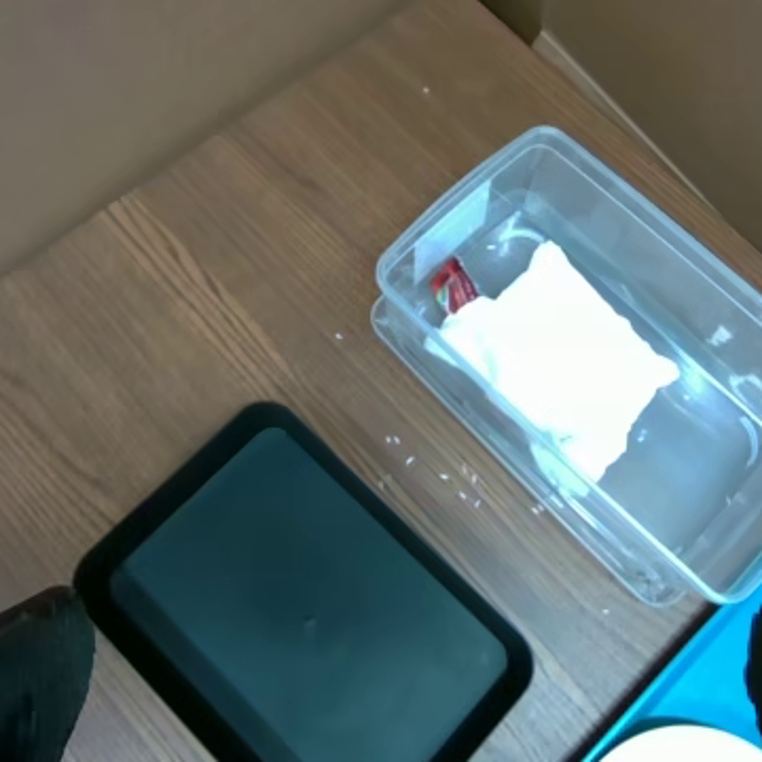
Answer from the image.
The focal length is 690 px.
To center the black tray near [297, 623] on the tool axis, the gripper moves 9 cm left and 29 cm down.
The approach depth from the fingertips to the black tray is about 29 cm.
